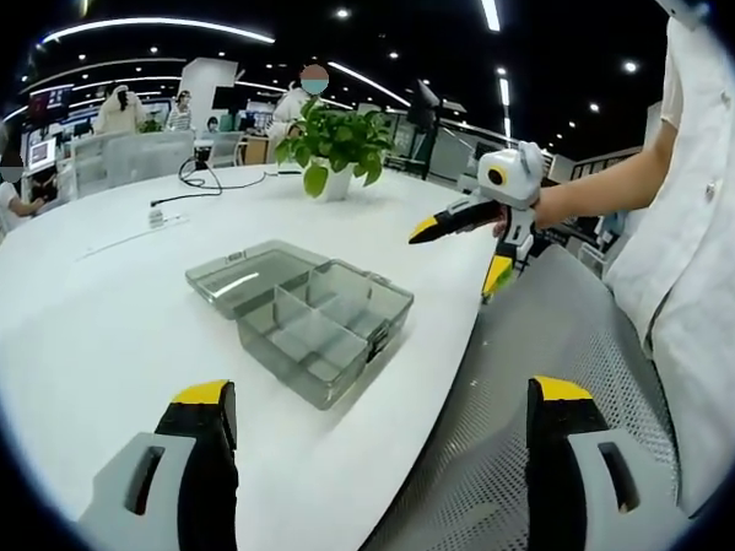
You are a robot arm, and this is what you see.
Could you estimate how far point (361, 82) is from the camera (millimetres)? 4775 millimetres.
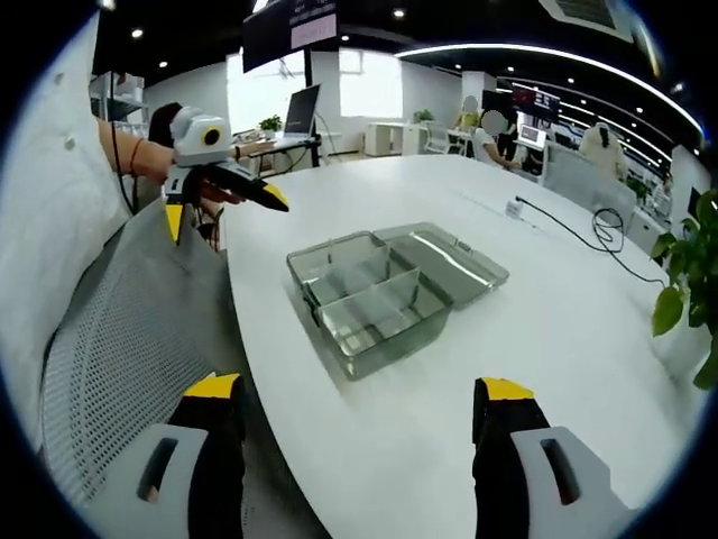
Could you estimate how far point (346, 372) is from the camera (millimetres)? 197 millimetres.
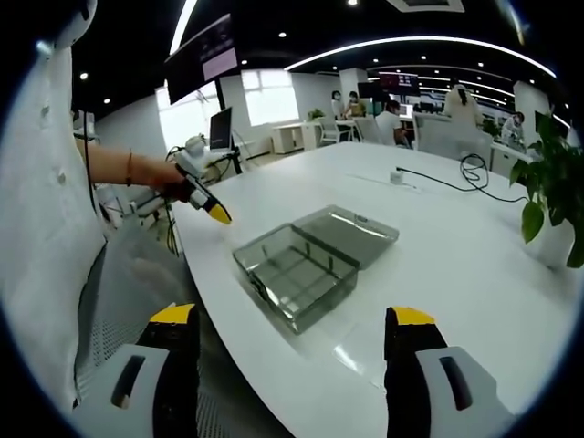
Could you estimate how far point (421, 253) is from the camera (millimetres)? 284 millimetres.
